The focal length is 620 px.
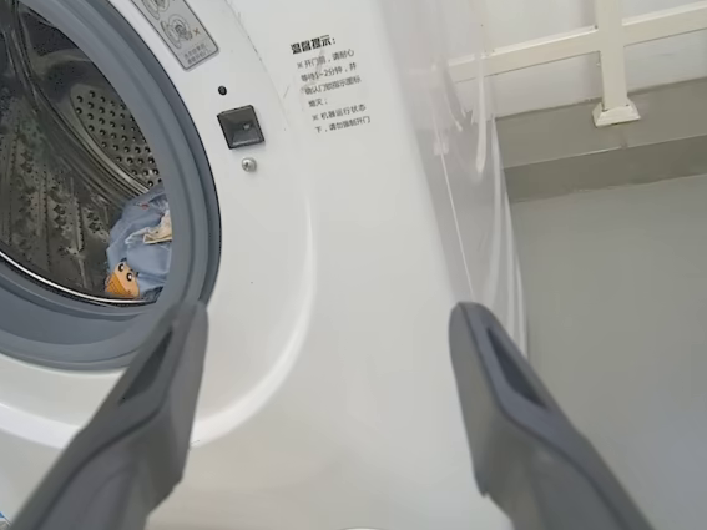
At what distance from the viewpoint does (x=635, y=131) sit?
1.030m

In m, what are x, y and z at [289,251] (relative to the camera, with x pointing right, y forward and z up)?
(-0.038, 0.360, 0.008)

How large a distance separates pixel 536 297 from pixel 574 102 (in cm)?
42.6

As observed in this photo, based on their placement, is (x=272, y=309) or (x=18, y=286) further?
(x=18, y=286)

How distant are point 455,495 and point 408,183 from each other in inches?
9.24

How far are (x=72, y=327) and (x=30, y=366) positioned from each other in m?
0.044

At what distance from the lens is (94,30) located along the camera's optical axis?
300 mm

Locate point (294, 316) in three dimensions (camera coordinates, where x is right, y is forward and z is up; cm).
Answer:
(-3.7, 38.1, -3.1)

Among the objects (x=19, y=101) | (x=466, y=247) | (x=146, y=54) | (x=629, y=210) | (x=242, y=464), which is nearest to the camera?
(x=146, y=54)

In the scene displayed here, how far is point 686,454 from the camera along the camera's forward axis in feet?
1.976

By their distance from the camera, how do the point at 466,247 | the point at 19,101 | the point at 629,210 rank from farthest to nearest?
the point at 629,210 > the point at 19,101 > the point at 466,247

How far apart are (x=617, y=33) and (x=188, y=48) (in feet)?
2.871

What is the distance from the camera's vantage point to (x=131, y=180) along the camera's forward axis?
694mm

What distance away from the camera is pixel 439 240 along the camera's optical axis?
320mm

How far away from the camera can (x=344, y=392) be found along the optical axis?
39.3 cm

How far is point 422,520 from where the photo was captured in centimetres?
45.0

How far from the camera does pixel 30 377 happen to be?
490 mm

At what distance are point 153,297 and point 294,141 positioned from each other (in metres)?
0.256

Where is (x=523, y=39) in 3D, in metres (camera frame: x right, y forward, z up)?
(0.286, 1.031, 0.383)

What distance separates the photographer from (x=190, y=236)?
0.365 metres

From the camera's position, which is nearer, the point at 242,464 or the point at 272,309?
the point at 272,309

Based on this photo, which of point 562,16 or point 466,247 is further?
point 562,16

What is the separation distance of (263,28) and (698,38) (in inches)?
40.34
